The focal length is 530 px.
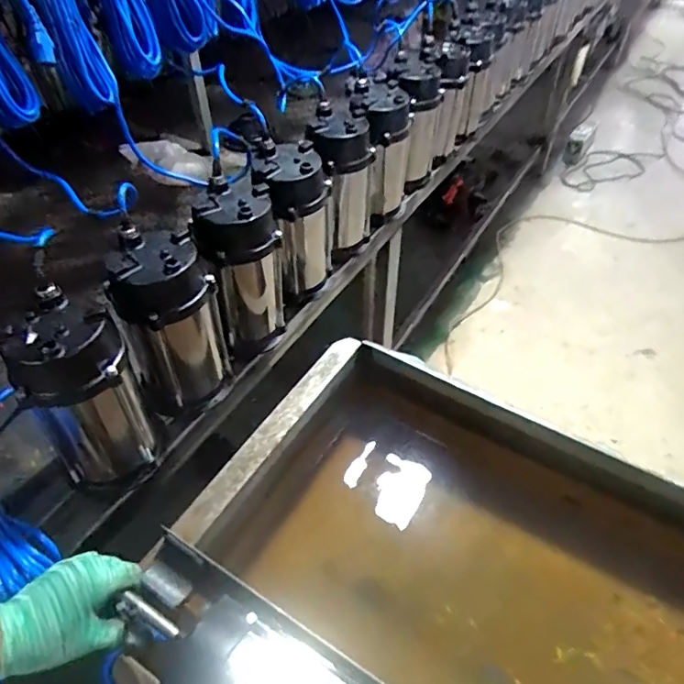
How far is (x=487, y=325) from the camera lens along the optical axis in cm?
201.6

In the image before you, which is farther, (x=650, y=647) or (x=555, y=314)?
(x=555, y=314)

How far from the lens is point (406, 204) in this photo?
3.872 ft

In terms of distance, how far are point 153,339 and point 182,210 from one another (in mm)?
570

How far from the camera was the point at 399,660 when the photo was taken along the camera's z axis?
75.0 cm

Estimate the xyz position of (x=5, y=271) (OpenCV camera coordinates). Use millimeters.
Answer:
(-654, -136, 1028)

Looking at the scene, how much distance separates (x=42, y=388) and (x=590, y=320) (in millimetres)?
1799

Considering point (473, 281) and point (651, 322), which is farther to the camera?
point (473, 281)

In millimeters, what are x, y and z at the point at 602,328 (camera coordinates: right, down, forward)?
(923, -47, 1870)

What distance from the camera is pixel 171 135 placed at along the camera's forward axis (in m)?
1.40

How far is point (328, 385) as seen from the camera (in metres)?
0.85

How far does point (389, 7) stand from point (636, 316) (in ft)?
4.35

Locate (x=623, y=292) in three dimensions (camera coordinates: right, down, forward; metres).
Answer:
(1.059, -0.188, 1.984)

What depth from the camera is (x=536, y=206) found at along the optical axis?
2.55m

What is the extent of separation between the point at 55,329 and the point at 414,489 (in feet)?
1.90

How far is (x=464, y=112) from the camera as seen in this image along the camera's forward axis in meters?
1.27

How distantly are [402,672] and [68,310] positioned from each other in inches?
25.77

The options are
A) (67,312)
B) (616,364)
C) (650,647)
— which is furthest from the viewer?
(616,364)

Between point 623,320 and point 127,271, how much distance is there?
1781 millimetres

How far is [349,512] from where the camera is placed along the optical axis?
879mm

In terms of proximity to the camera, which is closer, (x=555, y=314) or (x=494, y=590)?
(x=494, y=590)

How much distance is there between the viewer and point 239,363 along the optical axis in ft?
2.83

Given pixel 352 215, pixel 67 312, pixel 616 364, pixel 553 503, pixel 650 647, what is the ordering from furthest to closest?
pixel 616 364 → pixel 352 215 → pixel 553 503 → pixel 650 647 → pixel 67 312
